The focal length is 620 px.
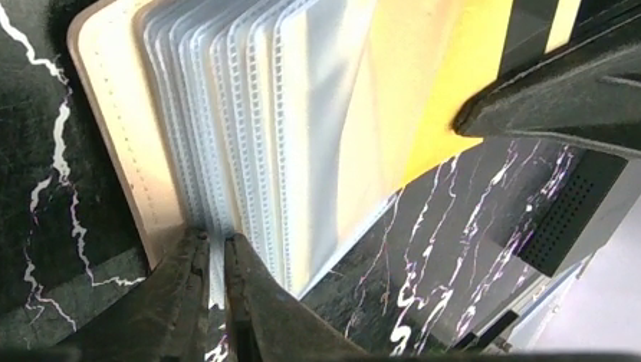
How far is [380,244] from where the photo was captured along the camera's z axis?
0.875 ft

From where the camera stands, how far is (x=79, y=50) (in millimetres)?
99

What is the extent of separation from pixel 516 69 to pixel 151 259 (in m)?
0.11

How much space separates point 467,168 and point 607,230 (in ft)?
1.03

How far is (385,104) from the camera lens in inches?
5.84

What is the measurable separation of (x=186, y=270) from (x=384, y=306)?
8.77 inches

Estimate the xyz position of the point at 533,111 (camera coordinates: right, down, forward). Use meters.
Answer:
(0.057, -0.019, 0.179)

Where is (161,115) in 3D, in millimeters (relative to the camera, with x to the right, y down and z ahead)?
(-31, -13, 118)

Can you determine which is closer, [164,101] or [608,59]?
[164,101]

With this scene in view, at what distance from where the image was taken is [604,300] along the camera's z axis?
0.77m

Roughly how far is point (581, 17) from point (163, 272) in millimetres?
127

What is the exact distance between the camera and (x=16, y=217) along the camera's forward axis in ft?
0.37

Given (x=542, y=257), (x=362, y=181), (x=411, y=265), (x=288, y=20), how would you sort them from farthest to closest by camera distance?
(x=542, y=257)
(x=411, y=265)
(x=362, y=181)
(x=288, y=20)

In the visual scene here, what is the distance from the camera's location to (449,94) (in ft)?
0.55

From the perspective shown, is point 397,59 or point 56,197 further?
point 397,59

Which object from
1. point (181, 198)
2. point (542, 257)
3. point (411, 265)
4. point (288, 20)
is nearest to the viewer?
point (288, 20)

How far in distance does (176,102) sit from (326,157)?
3.9 cm

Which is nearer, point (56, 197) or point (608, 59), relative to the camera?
point (56, 197)

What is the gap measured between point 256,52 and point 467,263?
12.26 inches

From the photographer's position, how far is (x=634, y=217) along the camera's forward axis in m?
0.70

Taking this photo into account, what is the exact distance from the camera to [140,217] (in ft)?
0.43

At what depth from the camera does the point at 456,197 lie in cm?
30.6

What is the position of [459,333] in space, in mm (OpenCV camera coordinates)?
(101, 114, 489)
